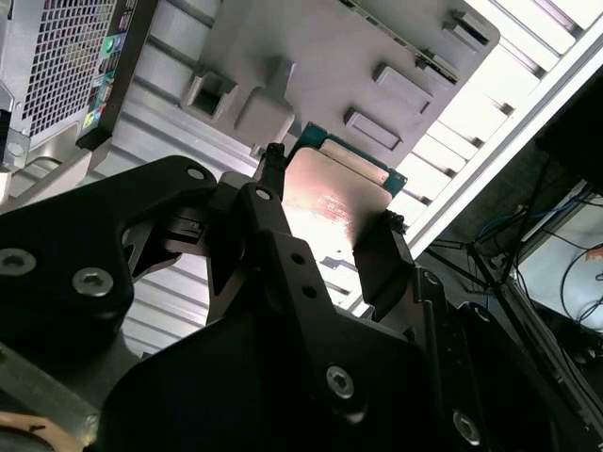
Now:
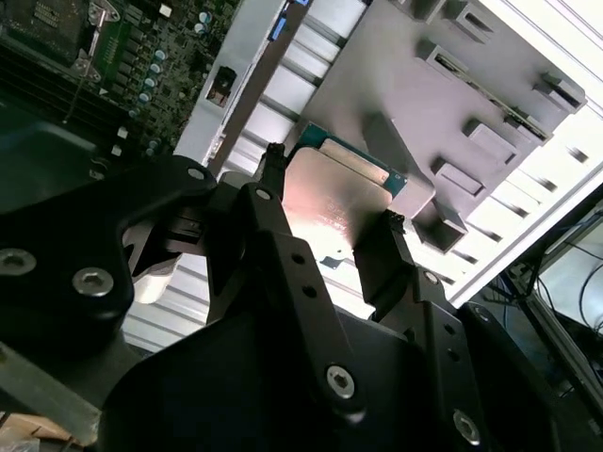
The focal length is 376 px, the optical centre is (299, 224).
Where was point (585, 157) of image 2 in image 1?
[511, 109]
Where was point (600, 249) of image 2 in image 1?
[579, 237]
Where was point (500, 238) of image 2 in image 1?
[430, 201]
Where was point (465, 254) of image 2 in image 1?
hidden
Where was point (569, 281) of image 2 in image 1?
[549, 270]
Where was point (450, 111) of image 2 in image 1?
[357, 54]
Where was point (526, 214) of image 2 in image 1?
[454, 174]
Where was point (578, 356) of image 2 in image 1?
[553, 345]
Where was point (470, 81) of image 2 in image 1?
[368, 16]
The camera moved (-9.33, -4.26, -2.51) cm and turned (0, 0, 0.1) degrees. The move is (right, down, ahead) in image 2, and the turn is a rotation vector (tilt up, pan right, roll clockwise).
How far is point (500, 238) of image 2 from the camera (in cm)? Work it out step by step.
In image 1: (430, 201)
Lens distortion: small
Corrected for the turn = (430, 201) rotated by (0, 0, -0.1) degrees = (430, 201)
Disparity in x = 430 − 500 = -70 px
Pixels from centre = 430 − 299 = 131 px
Depth = (focal length × move right − pixels from centre × move ahead) / disparity = (376 × (-9.33) − 131 × (-2.51)) / (-70) = (-3508.08 − (-328.81)) / (-70) = -3179.27 / (-70) = 45.4 cm
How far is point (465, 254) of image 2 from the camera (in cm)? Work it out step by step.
In image 1: hidden, so can't triangulate
Depth ≈ 45.9 cm
